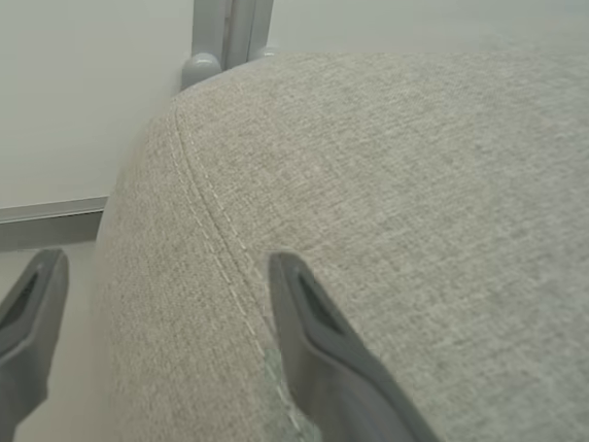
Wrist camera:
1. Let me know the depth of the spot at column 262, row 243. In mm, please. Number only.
143
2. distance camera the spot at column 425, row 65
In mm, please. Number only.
204
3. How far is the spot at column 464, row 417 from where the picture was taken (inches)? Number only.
4
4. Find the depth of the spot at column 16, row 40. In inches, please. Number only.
17
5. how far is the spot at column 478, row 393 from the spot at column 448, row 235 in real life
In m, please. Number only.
0.04
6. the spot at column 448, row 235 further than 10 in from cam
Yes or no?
no
